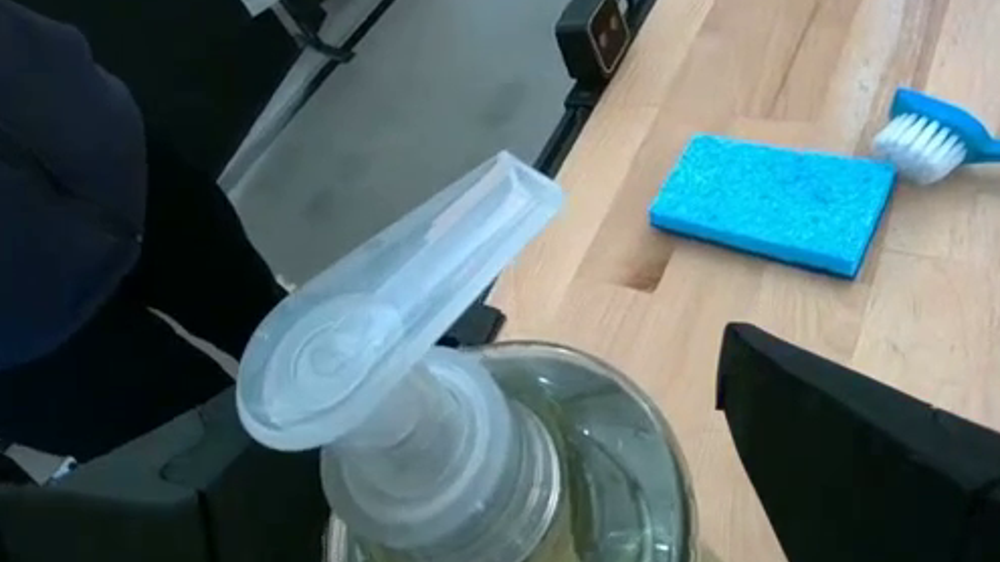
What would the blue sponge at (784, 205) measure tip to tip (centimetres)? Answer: 10.1 cm end to end.
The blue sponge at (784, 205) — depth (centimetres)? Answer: It's 32.2 cm away.
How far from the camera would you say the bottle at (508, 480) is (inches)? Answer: Roughly 3.3 in from the viewpoint.
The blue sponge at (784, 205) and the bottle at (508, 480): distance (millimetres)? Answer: They're about 287 mm apart.
